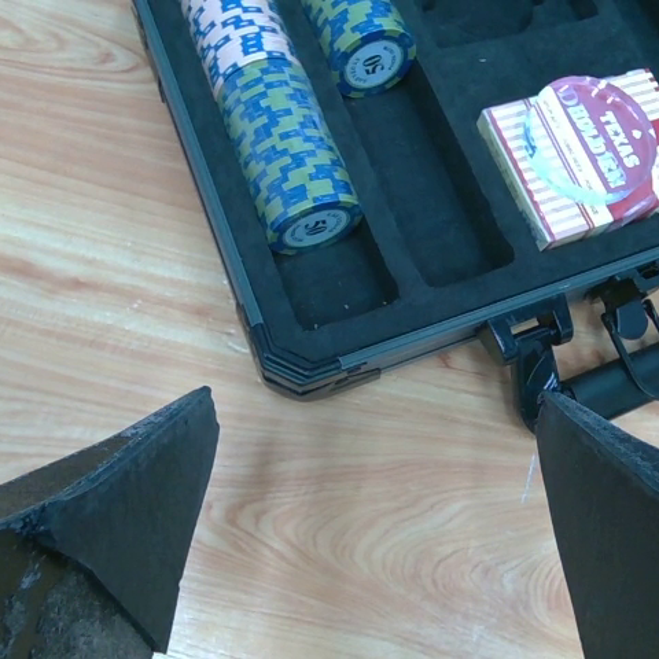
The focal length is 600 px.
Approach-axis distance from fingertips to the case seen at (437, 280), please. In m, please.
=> 0.097
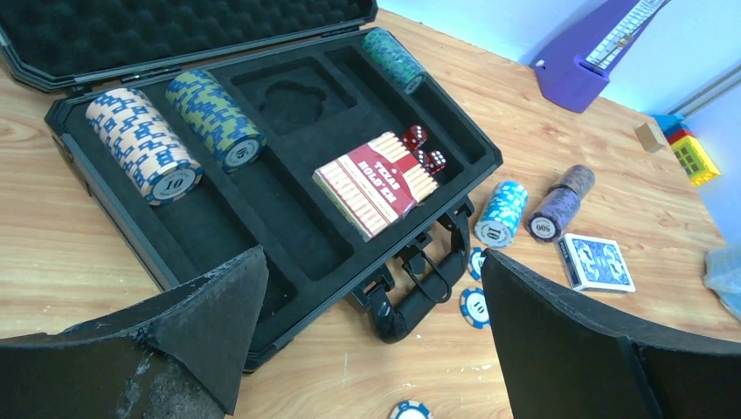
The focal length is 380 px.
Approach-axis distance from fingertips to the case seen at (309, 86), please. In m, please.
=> 0.231
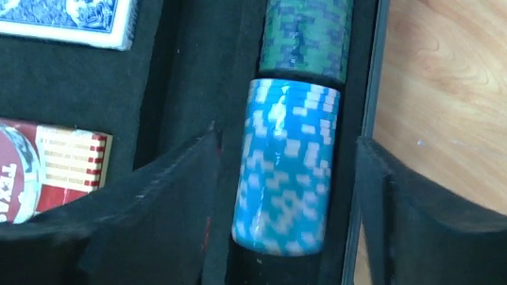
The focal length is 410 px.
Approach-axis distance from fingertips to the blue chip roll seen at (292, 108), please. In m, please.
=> 0.021
